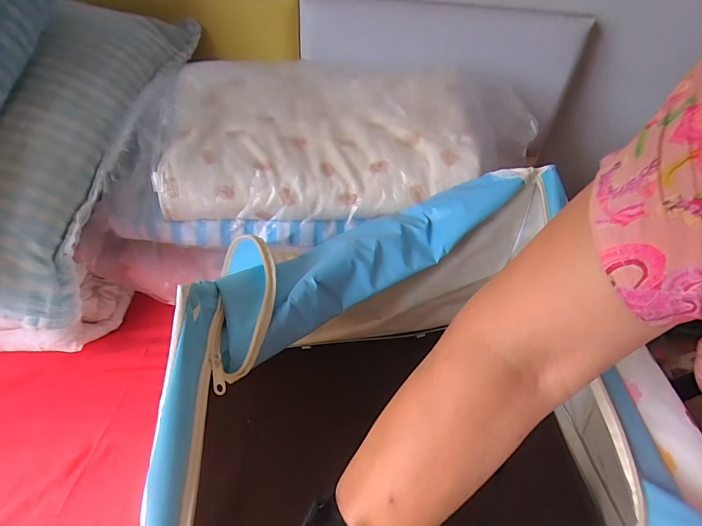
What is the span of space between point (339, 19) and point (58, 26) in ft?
1.356

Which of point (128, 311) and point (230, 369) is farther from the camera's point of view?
point (128, 311)

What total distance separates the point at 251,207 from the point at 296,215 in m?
0.060

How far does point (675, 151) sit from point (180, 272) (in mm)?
555

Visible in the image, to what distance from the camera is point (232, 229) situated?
0.539 meters

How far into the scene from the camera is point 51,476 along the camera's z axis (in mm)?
488

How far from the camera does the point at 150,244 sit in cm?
54.2

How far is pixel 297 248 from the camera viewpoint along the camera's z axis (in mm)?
572

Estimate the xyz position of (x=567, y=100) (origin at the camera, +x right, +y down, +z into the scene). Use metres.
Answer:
(0.428, -0.322, 0.771)

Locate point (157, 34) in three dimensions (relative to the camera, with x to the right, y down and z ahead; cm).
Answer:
(-28.3, -33.4, 56.9)

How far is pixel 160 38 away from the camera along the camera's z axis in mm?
573

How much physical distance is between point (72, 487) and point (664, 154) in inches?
25.96

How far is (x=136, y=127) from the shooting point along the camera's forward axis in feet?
1.648

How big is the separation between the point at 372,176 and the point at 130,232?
33.4 cm

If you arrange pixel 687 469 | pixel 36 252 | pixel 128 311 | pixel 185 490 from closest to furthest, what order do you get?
1. pixel 185 490
2. pixel 687 469
3. pixel 36 252
4. pixel 128 311

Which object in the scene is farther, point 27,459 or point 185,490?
point 27,459

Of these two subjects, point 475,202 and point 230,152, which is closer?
point 475,202

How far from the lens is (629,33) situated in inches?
30.26

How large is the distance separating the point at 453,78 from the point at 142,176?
461mm

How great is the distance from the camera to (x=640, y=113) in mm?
876

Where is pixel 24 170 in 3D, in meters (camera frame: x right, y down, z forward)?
(-0.352, -0.100, 0.420)

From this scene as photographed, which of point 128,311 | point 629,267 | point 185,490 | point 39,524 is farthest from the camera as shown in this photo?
point 128,311

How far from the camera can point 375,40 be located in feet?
2.888
